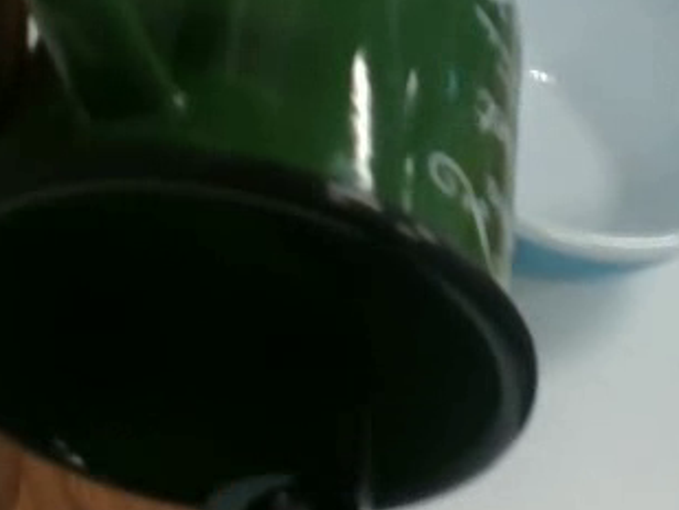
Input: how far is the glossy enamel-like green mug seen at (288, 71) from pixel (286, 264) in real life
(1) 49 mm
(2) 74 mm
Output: 1
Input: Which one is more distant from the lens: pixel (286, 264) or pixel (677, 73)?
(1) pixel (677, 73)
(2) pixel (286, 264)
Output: 1
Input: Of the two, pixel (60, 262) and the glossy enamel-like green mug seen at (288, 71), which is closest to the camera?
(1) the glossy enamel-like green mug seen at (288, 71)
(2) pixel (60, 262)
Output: 1
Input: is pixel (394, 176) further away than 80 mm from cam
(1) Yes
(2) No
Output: 1
